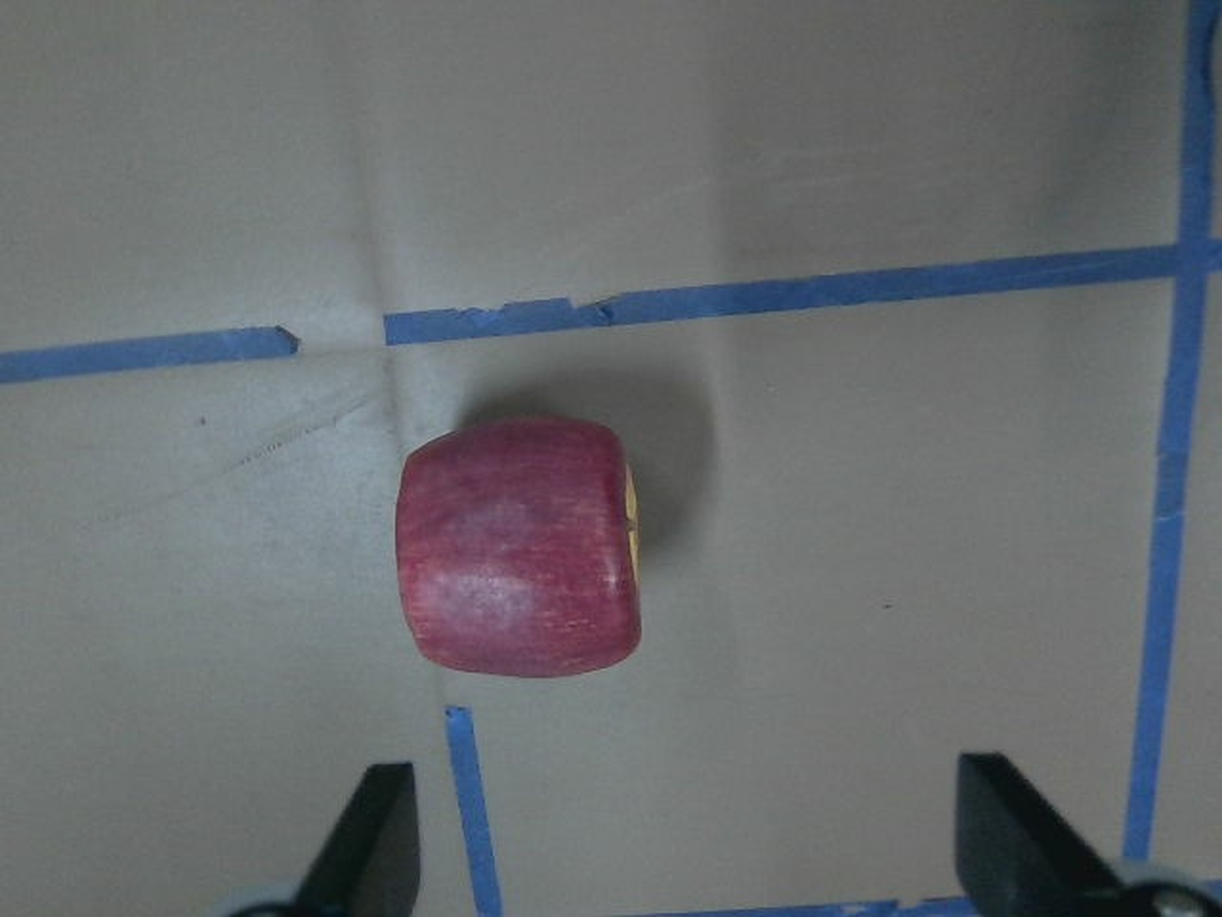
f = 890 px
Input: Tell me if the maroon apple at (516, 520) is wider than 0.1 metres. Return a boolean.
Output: False
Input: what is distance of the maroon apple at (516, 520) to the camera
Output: About 0.231 metres.
